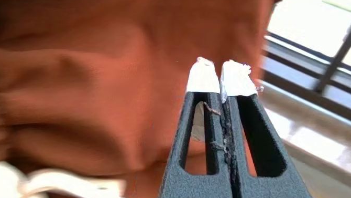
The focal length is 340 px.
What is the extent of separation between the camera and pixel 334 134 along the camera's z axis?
0.616 metres

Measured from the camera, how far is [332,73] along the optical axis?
555 mm

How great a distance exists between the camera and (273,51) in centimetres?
64.2

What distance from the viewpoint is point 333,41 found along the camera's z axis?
0.567 meters

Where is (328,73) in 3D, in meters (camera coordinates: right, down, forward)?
(0.256, -0.042, 0.559)

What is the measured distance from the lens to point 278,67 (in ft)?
2.056

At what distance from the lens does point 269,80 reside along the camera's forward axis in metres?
0.626

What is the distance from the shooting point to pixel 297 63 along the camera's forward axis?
0.632 meters

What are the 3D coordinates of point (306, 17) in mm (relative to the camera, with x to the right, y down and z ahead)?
(218, -135, 554)

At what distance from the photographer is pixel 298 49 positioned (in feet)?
2.076

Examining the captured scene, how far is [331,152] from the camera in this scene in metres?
0.601
